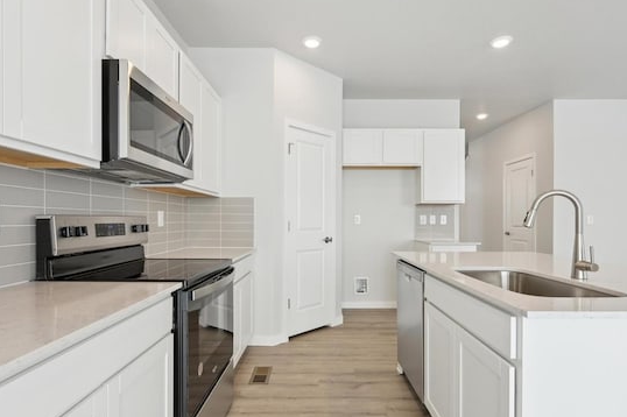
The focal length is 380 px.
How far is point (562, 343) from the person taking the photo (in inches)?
42.2

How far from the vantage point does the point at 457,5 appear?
2798 millimetres

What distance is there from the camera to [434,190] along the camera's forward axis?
454 cm

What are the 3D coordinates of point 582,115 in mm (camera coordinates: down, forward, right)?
(-1185, 4928, 3450)

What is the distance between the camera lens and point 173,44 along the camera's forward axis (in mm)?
2296

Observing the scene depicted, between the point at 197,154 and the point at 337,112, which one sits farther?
the point at 337,112

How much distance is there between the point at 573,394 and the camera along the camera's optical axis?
3.49 ft

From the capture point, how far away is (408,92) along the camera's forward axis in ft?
15.0

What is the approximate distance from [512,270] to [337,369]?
1.45 m

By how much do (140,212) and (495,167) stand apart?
5.90 meters

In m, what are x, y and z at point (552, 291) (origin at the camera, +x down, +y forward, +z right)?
(0.38, 1.70, 1.08)

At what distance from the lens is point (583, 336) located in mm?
1068

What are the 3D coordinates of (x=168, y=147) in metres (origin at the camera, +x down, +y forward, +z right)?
(-0.32, 2.03, -0.77)

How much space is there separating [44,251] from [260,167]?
2.08 metres

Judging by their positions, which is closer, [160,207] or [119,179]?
[119,179]

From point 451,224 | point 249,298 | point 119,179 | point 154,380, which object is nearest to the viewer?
point 154,380

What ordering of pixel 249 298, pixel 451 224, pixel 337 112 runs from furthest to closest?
pixel 451 224 → pixel 337 112 → pixel 249 298

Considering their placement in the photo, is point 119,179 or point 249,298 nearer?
point 119,179

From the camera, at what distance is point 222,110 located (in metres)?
3.42

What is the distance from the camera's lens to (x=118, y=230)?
2.01m

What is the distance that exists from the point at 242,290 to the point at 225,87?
1839mm

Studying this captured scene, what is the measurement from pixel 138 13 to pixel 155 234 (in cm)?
145

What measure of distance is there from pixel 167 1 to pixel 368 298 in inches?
148
